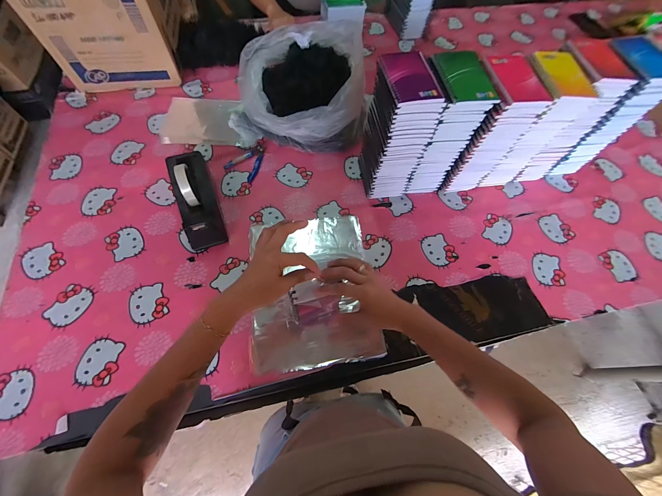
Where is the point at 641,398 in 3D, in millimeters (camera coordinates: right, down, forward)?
(1461, 707, 1305)

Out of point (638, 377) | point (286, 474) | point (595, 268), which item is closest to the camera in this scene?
point (286, 474)

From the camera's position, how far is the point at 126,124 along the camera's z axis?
2.583ft

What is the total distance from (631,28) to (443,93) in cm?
135.8

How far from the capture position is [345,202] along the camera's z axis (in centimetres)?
69.8

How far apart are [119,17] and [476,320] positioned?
111.6 cm

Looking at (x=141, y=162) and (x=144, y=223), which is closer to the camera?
(x=144, y=223)

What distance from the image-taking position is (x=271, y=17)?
917 millimetres

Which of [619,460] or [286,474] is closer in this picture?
[286,474]

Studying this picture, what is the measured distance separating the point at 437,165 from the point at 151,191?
697mm

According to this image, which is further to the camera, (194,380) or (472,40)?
(472,40)

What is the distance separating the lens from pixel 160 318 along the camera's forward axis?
55.8 cm

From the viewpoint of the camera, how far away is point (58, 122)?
2.501 ft

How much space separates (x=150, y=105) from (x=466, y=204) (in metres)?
0.951

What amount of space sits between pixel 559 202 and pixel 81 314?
1.165 meters

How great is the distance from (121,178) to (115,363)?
1.483ft

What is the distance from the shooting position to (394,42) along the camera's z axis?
3.392 feet

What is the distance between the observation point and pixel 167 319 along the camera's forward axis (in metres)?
0.557

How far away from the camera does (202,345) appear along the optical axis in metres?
0.347

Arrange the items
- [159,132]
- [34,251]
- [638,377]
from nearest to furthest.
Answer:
[34,251] < [159,132] < [638,377]

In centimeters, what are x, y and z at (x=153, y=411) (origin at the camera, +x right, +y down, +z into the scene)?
(-19.6, 18.0, 30.7)

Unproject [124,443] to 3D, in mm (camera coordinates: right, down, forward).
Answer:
(-212, 201, 285)

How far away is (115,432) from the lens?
0.953 ft
